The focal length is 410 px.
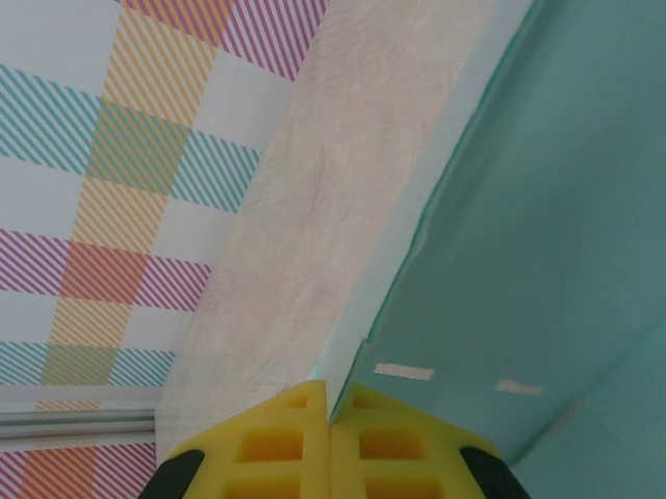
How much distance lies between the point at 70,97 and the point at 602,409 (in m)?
0.46

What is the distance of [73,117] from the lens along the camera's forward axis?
0.39 meters

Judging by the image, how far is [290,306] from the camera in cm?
34.2

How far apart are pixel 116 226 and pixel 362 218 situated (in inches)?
13.14

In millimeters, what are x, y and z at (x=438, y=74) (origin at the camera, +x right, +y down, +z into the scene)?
(67, -106, 243)

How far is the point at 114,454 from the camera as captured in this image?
2.104 ft

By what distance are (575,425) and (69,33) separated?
0.46 metres

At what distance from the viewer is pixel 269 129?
0.47 m

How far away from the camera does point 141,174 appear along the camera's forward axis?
1.470 ft

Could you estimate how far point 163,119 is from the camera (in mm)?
421

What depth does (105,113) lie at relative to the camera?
40.1 centimetres

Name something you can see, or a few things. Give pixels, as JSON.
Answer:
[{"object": "paper box", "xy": [520, 261]}]

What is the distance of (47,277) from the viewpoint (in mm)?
486

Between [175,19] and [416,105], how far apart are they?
10.21 inches

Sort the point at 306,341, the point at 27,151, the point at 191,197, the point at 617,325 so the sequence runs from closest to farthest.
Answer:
1. the point at 617,325
2. the point at 306,341
3. the point at 27,151
4. the point at 191,197

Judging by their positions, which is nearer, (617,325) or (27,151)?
(617,325)

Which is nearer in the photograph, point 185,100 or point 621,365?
point 621,365

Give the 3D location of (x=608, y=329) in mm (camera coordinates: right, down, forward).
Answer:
(99, 27, 142)
